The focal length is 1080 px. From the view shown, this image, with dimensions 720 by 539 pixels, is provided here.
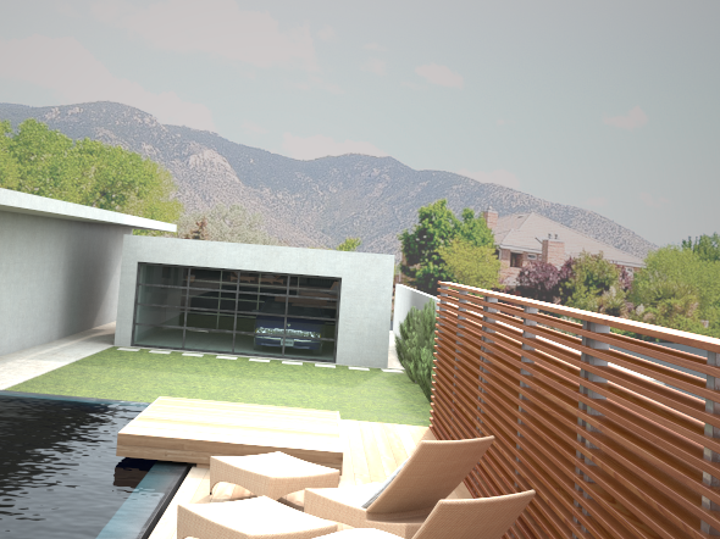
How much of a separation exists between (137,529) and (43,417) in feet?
14.7

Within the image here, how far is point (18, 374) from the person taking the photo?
63.6 feet

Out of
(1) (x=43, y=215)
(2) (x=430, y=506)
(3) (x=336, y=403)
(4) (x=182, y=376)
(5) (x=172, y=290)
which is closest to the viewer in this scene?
(2) (x=430, y=506)

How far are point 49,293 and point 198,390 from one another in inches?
311

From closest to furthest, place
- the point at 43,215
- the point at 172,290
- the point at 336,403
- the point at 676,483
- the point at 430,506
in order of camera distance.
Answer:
the point at 676,483 → the point at 430,506 → the point at 336,403 → the point at 43,215 → the point at 172,290

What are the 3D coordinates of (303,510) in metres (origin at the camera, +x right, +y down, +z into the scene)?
(-0.45, 1.83, 8.48)

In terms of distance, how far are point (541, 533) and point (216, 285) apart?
20.7m

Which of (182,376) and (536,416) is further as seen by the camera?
(182,376)

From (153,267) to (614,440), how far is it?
22319mm

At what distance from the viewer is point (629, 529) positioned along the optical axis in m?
4.99

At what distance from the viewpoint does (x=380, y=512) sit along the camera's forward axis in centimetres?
745

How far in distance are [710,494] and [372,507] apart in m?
3.61

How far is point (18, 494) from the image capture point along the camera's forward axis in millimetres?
8114

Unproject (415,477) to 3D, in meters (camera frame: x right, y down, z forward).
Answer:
(0.35, 1.34, 7.26)

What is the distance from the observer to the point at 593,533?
5577mm

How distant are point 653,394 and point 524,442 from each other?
294 cm

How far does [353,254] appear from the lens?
1063 inches

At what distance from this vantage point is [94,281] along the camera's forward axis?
3092 cm

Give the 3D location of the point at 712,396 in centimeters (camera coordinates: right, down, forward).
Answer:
(125, 44, 405)

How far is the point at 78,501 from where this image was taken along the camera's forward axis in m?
8.08

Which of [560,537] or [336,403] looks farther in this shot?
[336,403]

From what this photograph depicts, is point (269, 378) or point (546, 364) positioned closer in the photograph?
point (546, 364)

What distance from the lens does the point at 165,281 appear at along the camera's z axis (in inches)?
1062
